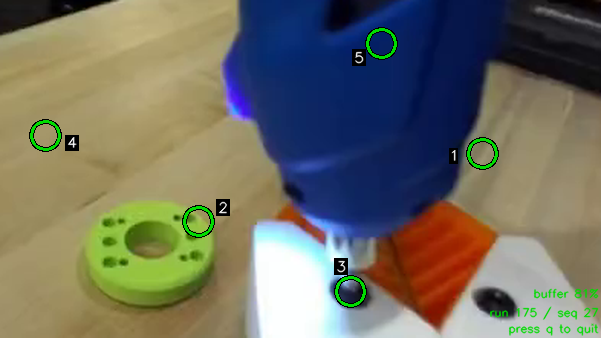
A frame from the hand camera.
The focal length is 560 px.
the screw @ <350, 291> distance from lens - 4.1 inches
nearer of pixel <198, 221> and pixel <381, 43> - pixel <381, 43>
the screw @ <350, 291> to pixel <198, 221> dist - 11.3 inches
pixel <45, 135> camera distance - 17.9 inches
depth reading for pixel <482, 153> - 21.6 inches
